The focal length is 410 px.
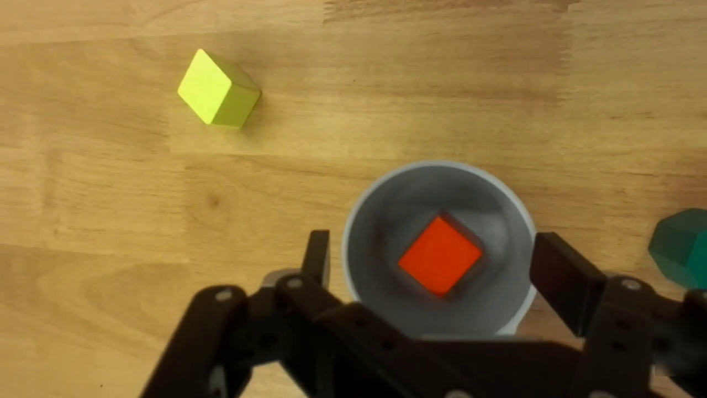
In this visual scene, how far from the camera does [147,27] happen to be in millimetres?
269

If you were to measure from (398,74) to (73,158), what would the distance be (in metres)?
0.244

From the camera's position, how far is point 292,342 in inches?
4.59

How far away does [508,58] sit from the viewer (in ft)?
0.706

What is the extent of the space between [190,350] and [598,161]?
0.209 m

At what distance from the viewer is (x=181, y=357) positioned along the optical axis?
0.087 meters

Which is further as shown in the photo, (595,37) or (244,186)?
(244,186)

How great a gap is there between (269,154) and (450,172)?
123 mm

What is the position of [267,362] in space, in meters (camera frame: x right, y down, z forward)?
(-0.025, 0.046, 0.115)

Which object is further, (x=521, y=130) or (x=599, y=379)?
(x=521, y=130)

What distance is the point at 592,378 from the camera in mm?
73

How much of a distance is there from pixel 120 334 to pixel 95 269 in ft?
0.170

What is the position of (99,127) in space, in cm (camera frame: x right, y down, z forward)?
(-18.2, -5.3, 28.8)

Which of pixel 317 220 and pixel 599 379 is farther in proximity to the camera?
pixel 317 220

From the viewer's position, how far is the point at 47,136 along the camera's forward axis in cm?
30.2

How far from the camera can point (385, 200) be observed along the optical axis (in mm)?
212

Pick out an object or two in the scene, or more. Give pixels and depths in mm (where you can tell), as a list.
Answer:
- red cube [441, 255]: 199 mm
- grey mug cup [491, 208]
- yellow cube [217, 91]: 223 mm
- green block [681, 249]: 179 mm

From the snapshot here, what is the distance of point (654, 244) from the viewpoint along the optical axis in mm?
202
